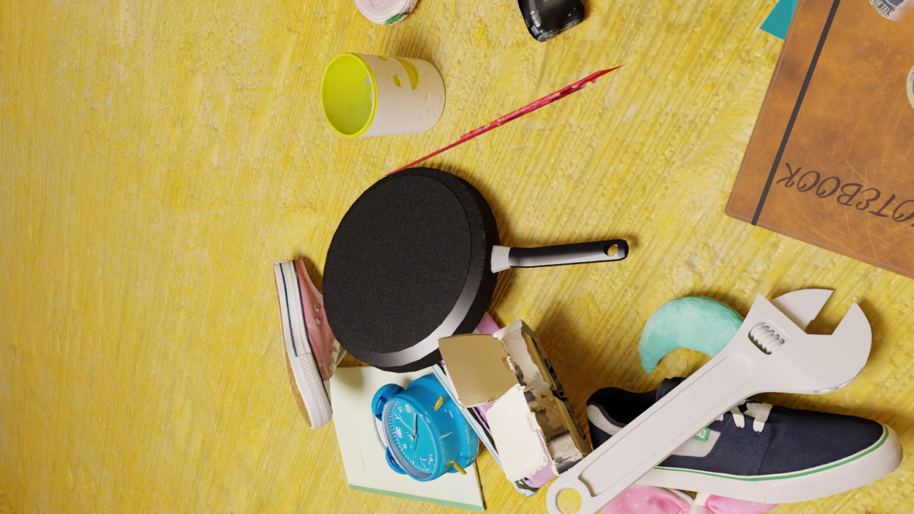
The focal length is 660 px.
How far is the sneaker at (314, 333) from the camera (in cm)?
85.8
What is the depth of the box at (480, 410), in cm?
69.2
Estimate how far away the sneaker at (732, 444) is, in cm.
52.2
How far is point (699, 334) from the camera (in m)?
0.54
